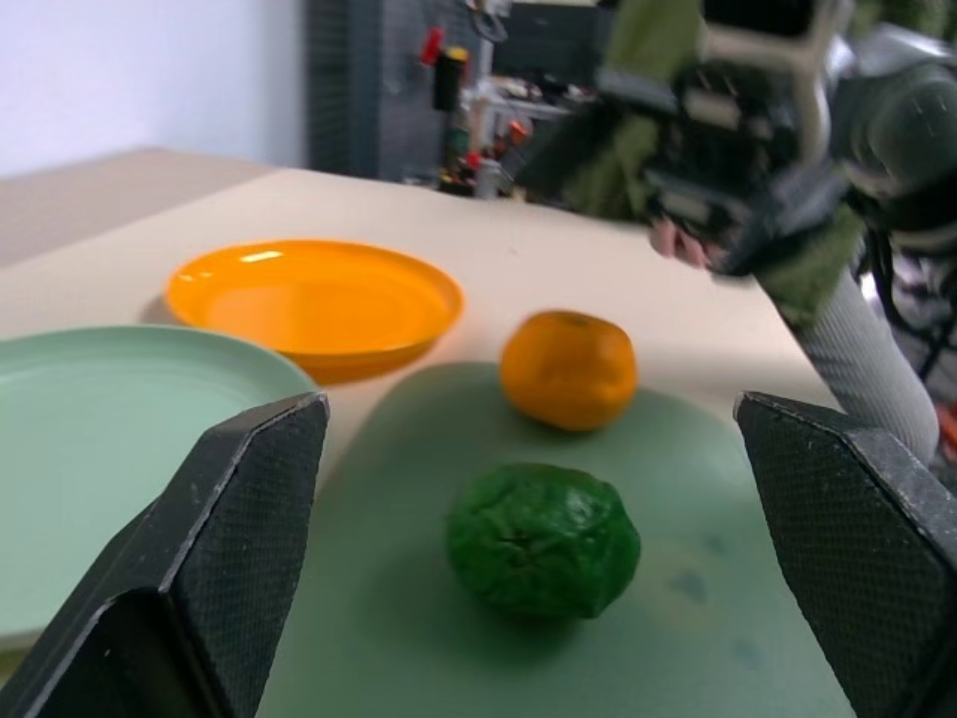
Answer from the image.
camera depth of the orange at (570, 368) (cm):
29
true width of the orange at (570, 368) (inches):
3
